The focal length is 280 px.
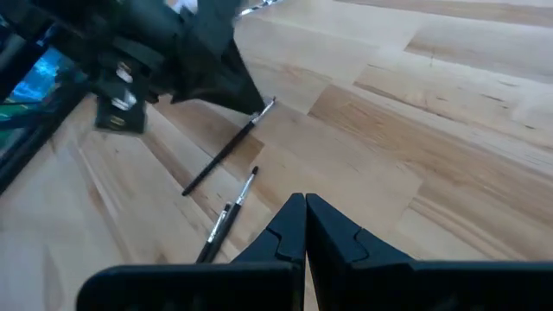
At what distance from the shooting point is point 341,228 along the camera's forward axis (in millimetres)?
75

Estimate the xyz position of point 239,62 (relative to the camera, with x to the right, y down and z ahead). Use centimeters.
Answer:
(-3.5, -7.8, 23.3)

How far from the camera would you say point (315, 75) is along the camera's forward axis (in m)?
0.277

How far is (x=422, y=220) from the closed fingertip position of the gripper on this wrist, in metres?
0.107

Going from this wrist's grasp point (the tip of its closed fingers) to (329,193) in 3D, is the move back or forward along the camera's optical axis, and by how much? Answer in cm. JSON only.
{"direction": "forward", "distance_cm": 10.7}

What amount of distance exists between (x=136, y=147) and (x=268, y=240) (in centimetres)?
36.1

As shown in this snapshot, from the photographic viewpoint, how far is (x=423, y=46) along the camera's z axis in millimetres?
232

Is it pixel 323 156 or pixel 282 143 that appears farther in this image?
pixel 282 143

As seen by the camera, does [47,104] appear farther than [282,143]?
Yes

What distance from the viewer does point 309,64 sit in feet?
0.942

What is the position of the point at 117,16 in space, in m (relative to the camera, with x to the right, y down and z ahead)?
(-0.110, -0.093, 0.186)

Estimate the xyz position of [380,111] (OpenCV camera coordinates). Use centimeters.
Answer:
(8.0, -3.6, 22.6)

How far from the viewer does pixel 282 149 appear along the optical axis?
25.7 cm

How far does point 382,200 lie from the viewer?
195 mm

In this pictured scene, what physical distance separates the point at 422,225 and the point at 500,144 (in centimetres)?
7.1

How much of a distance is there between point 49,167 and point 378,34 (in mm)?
547

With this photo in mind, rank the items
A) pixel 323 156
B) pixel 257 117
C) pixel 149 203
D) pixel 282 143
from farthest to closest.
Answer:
pixel 149 203 > pixel 257 117 > pixel 282 143 > pixel 323 156

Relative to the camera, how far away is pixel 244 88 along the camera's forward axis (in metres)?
0.238

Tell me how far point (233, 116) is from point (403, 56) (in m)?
0.176

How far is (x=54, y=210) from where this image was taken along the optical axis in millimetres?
405

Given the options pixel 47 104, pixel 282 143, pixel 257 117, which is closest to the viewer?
pixel 282 143

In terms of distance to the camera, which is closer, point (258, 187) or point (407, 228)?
point (407, 228)

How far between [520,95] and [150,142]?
374 mm

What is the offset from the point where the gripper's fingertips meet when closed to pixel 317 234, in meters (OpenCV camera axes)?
(0.000, 0.004, -0.027)

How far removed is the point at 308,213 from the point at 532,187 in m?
0.152

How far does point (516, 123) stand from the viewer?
0.175m

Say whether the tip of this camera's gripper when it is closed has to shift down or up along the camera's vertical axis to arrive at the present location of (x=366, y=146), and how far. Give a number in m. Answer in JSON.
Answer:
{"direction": "up", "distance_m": 0.026}
